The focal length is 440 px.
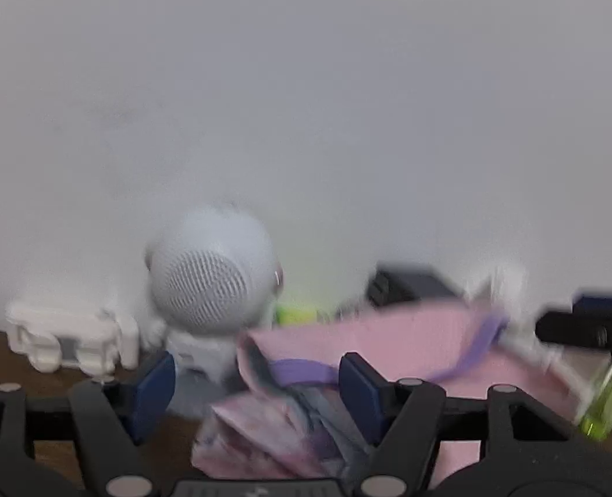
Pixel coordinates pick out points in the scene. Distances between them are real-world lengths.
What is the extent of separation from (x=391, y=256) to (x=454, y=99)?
129 millimetres

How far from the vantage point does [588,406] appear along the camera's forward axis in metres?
0.333

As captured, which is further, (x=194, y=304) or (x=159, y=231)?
(x=159, y=231)

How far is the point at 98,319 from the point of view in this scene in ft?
0.937

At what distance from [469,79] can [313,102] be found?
0.123 metres

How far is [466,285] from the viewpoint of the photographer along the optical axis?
0.358m

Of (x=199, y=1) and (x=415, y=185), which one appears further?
(x=415, y=185)

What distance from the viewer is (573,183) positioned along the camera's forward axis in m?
0.355

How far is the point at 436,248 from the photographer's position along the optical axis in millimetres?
339

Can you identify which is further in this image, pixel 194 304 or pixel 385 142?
pixel 385 142

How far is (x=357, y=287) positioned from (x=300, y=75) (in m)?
0.163

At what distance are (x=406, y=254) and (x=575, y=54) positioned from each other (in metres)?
0.244

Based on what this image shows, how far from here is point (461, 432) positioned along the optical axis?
0.314 ft

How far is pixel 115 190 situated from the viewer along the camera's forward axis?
0.264m

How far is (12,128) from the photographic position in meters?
0.229

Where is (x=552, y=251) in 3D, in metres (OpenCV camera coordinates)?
(0.242, 0.002, 0.377)

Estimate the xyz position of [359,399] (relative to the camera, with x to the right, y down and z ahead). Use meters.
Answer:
(0.016, 0.043, 0.118)

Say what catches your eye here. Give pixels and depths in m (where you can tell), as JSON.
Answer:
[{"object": "white gadget", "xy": [67, 339], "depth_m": 0.267}, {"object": "folded pink garment", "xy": [379, 339]}]
